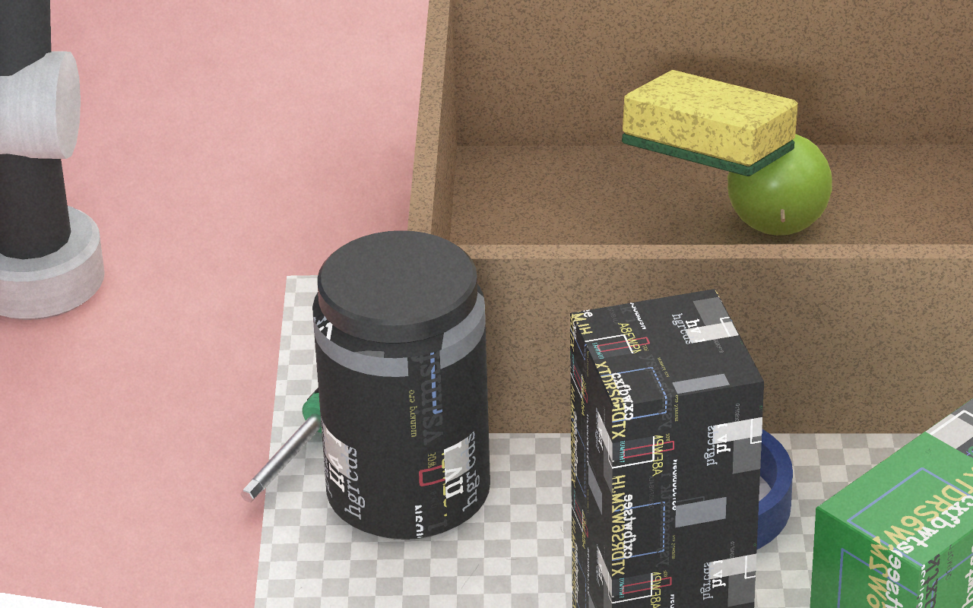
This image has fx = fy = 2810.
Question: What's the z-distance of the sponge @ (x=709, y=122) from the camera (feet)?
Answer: Estimated at 5.4 ft.

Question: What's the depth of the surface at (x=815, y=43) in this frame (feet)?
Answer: Its depth is about 5.7 ft.

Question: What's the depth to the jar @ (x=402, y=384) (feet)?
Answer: Around 4.7 ft.

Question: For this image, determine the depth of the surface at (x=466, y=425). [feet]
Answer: About 4.8 ft.

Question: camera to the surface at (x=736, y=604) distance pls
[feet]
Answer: Somewhere near 4.5 ft.

